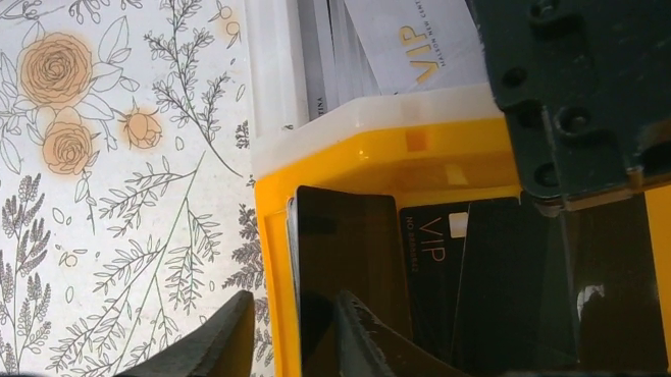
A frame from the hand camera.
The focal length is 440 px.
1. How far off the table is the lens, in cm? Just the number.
20.9
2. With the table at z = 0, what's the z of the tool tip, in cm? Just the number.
6.0
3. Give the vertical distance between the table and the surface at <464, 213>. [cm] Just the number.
1.7
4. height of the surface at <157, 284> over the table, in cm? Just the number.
0.0
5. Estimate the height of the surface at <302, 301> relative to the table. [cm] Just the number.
6.2
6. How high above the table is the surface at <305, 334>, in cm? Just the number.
6.0
